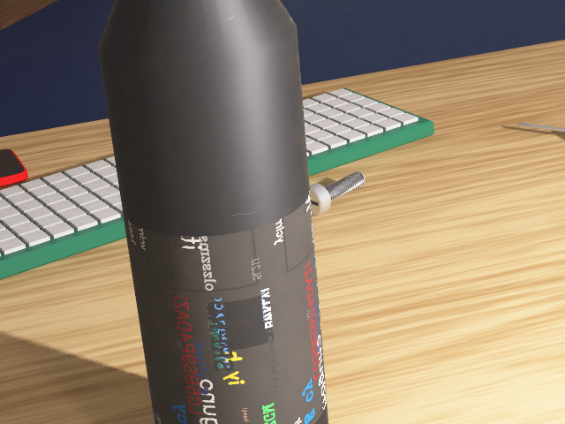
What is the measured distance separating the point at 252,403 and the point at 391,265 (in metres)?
0.281

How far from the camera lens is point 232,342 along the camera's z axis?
1.785ft

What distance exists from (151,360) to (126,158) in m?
0.106

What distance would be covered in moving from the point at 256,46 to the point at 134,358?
29.7 centimetres

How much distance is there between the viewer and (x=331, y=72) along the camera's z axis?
366.2 centimetres

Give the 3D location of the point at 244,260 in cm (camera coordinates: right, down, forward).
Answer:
(-1.7, 2.1, 52.9)

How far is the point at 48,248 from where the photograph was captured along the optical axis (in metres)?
0.861

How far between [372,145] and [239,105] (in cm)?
50.6

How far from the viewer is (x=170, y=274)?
1.755 ft

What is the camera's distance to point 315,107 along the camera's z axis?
1.074 metres

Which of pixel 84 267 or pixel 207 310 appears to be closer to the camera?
pixel 207 310

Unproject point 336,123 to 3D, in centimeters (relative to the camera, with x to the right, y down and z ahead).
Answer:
(4.7, -7.6, 103.3)

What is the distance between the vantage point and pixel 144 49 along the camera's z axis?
495mm

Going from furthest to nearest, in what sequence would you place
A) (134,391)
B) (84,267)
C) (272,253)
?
(84,267) > (134,391) > (272,253)

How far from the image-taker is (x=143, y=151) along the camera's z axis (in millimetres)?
514

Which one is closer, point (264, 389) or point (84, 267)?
point (264, 389)

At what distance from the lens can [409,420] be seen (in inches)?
25.66
